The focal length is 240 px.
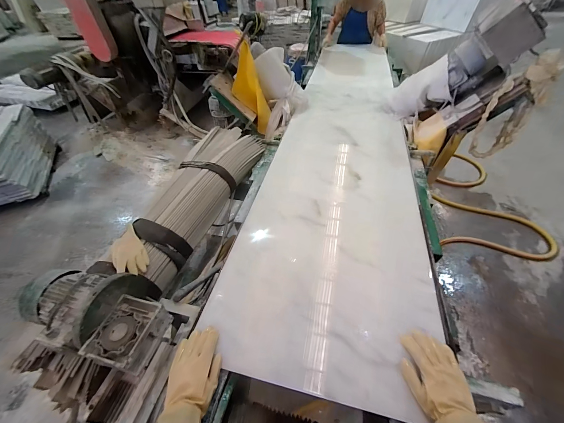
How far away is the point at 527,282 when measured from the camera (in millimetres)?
1438

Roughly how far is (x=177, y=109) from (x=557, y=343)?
3.264 meters

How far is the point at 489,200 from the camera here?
1870 mm

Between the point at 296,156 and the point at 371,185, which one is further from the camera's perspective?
the point at 296,156

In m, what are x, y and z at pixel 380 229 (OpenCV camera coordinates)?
(0.344, 0.061, 0.839)

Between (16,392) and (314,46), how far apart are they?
2978 mm

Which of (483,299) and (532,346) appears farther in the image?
(483,299)

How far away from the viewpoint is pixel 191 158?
1192 millimetres

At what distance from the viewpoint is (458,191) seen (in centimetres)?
207.2

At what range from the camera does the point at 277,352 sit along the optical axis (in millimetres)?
572

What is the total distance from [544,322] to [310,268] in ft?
4.909

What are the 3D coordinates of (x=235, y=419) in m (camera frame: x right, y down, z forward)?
(-0.112, 0.499, 0.575)

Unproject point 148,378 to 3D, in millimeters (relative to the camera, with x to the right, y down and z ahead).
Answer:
(-314, 393, 565)

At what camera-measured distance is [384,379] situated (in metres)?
0.529

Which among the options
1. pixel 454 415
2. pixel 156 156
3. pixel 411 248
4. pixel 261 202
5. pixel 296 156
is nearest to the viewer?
pixel 454 415

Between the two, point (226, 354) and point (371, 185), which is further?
point (371, 185)

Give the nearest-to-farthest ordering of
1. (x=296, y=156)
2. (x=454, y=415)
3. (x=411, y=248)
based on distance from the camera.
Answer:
(x=454, y=415), (x=411, y=248), (x=296, y=156)

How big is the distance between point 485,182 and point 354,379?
231.0 centimetres

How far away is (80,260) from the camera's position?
164.5cm

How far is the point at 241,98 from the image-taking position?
4.440ft

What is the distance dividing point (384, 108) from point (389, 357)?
1303mm

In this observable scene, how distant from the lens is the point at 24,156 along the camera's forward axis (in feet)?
6.588

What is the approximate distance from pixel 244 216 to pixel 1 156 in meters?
2.205
